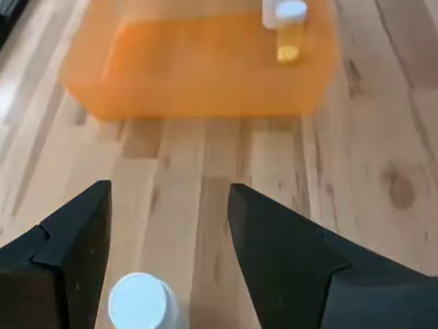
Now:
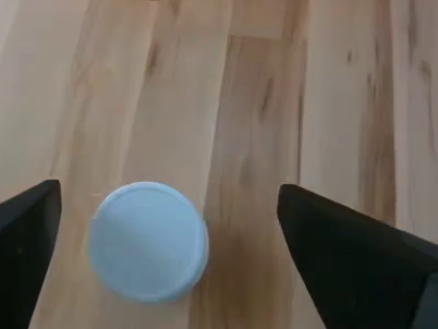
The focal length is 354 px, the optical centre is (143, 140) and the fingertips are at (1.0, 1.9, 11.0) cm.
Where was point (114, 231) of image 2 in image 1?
[121, 301]
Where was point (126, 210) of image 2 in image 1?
[127, 289]
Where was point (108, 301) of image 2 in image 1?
out of view
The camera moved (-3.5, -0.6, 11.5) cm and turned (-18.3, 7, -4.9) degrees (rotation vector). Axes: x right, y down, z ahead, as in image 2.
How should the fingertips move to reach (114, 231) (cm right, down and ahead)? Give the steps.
Same point in image 1: (121, 301)
Lens distortion: small
With the camera's turn undone = (121, 301) rotated by (18.3, -7, 4.9) degrees = (72, 176)
Parallax in y = 176 − 231 = -55 px
Pixels from centre = 176 − 140 = 36 px
Depth = (focal length × move down − pixels from centre × move ahead) / parallax = (354 × (-0.6) − 36 × 11.5) / (-55) = (-212.4 − 414) / (-55) = -626.4 / (-55) = 11.4 cm
Right of the camera = (x − centre x) × depth / focal length = (114 − 143) × 11.4 / 354 = -0.9 cm
Down from the camera = (y − centre y) × depth / focal length = (231 − 140) × 11.4 / 354 = 2.9 cm
Offset = (right, down, depth) − fingertips = (-0.9, 2.9, 11.4) − (1.0, 1.9, 11.0) = (-1.9, 1.0, 0.4) cm
Between the fingers? maybe
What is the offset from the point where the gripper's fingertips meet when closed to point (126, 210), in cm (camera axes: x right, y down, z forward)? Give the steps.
Same point in image 1: (127, 289)
Lens distortion: small
With the camera's turn undone = (127, 289) rotated by (18.3, -7, 4.9) degrees = (78, 166)
Parallax in x = 78 − 126 = -48 px
Pixels from centre = 78 − 143 = -65 px
Depth = (focal length × move right − pixels from centre × move ahead) / parallax = (354 × (-3.5) − (-65) × 11.5) / (-48) = (-1239 − (-747.5)) / (-48) = -491.5 / (-48) = 10.2 cm
Right of the camera = (x − centre x) × depth / focal length = (126 − 143) × 10.2 / 354 = -0.5 cm
Down from the camera = (y − centre y) × depth / focal length = (210 − 140) × 10.2 / 354 = 2.0 cm
Offset = (right, down, depth) − fingertips = (-0.5, 2.0, 10.2) − (1.0, 1.9, 11.0) = (-1.5, 0.1, -0.8) cm
Between the fingers? yes
